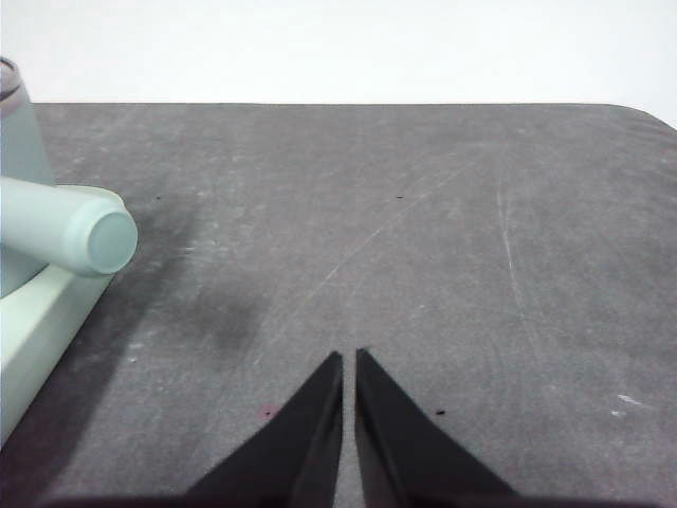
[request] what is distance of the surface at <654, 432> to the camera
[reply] Maybe 24.5 centimeters.
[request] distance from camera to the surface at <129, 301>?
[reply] 32.0 centimeters from the camera.
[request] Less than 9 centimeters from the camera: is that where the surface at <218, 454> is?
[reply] No
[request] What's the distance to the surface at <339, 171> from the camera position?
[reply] Approximately 49.7 centimeters.
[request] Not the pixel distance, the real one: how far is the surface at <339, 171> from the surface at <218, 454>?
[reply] Just about 32.7 centimeters.
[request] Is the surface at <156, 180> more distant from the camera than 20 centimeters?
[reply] Yes
